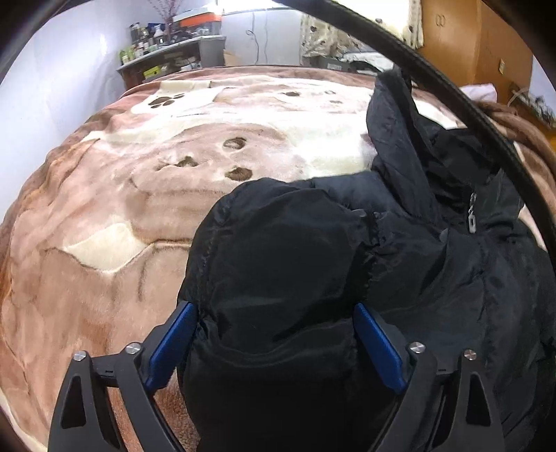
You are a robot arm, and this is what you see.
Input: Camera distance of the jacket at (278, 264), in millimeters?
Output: 99 mm from the camera.
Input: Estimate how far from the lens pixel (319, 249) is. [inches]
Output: 3.9 in from the camera.
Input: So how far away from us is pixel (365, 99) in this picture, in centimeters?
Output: Depth: 45.4 cm.
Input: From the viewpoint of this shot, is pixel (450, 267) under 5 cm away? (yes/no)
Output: No
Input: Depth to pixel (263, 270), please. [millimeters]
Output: Somewhere near 99 mm.
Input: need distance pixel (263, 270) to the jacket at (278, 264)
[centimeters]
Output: The distance is about 0.8 cm.
